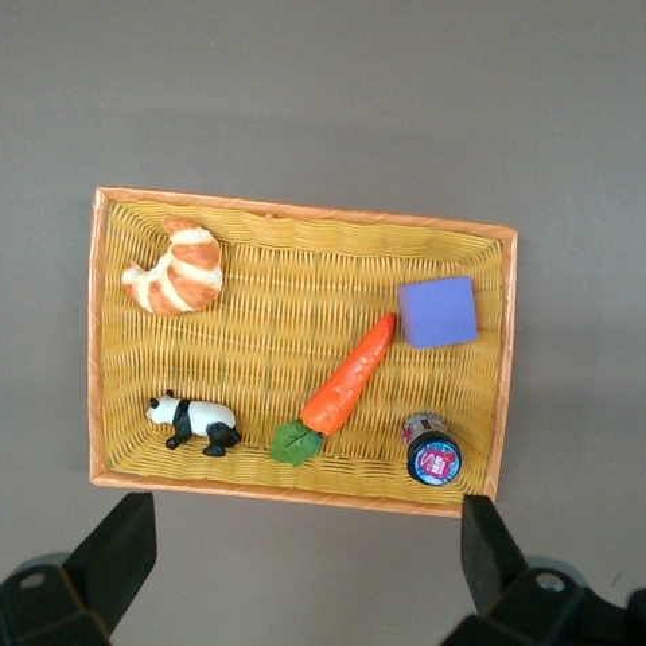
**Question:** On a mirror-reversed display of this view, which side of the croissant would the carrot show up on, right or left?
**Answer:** Left

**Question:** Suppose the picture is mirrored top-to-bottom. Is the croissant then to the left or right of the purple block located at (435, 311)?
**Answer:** Left

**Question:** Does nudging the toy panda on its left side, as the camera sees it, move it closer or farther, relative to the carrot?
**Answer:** Closer

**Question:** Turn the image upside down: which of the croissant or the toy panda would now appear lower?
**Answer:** The croissant

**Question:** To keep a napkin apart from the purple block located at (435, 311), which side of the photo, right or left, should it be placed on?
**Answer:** Left

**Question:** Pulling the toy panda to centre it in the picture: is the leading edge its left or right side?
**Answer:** Right

